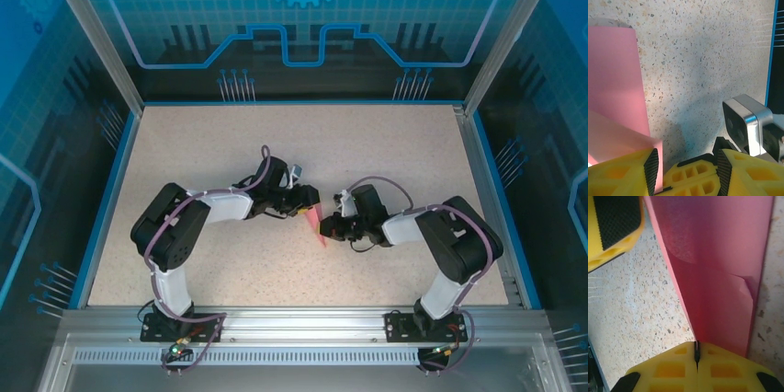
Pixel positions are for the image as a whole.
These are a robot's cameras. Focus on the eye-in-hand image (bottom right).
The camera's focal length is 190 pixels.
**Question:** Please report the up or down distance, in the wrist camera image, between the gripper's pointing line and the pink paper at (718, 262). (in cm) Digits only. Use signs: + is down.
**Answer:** -4.2

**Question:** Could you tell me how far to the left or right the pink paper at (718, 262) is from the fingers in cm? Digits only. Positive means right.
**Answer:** +1.0

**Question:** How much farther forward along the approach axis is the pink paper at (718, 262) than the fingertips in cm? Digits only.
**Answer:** 1.6

